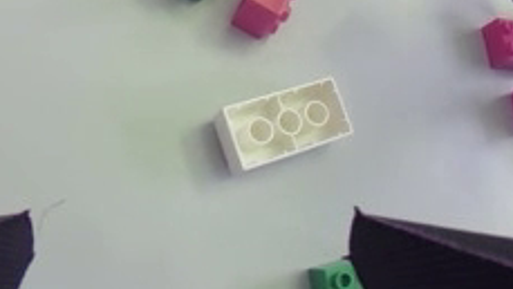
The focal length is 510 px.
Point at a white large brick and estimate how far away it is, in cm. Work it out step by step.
Pixel: (283, 126)
Edge pixels: (272, 92), (293, 156)
Span in pixels = sqrt((293 - 272)^2 + (156 - 92)^2) = 67 px
True span ≈ 3.3 cm
Distance = focal length * true span / span in pixels = 510 * 3.3 / 67 = 25.1 cm
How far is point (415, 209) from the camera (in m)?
0.27
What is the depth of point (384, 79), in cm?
28.9
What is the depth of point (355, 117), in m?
0.28
